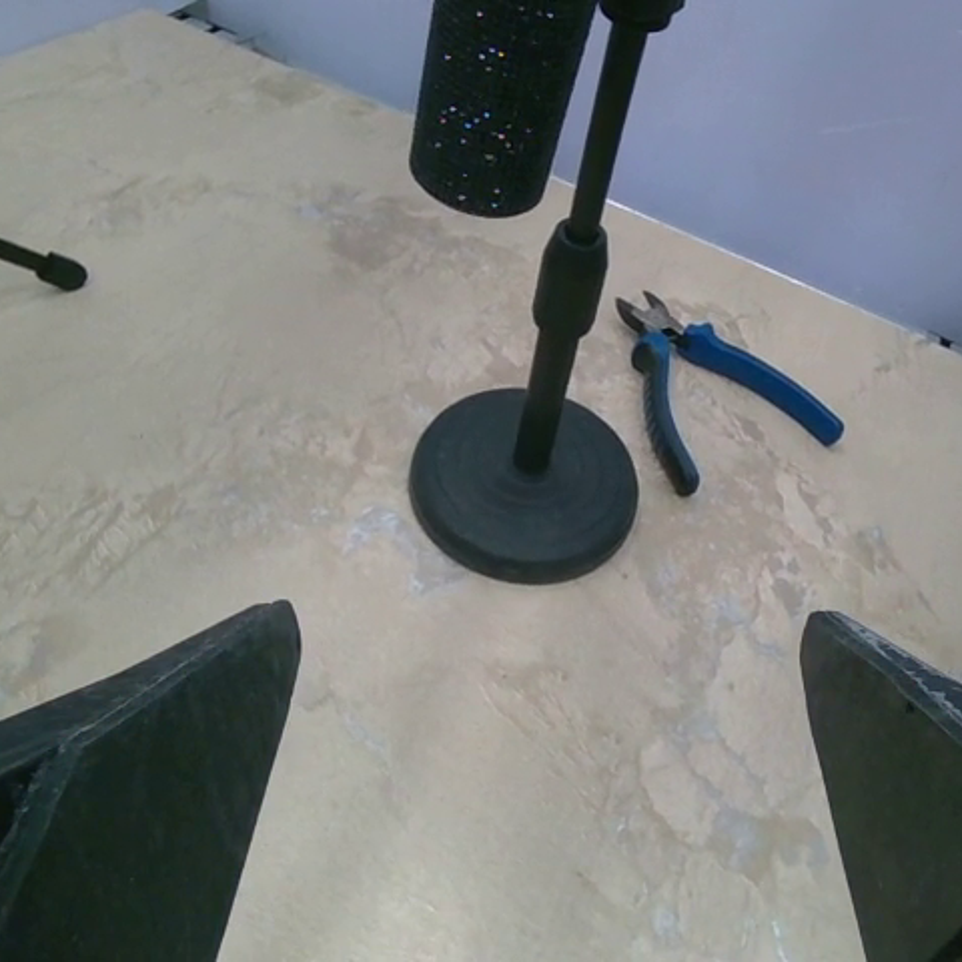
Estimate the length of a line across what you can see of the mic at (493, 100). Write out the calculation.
Physical span ≈ 4.2 cm
Opposite edges: (421, 88), (565, 113)
Span in pixels = √((565 − 421)² + (113 − 88)²) = 146 px
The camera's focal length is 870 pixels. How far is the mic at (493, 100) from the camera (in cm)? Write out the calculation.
Depth = focal length × physical span / span in pixels = 870 × 4.2 / 146 = 25.0 cm
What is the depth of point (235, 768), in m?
0.122
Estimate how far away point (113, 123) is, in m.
0.556
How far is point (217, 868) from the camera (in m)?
0.116
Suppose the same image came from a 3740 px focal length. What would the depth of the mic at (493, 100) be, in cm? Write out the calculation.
Depth = focal length × physical span / span in pixels = 3740 × 4.2 / 146 = 107.6 cm
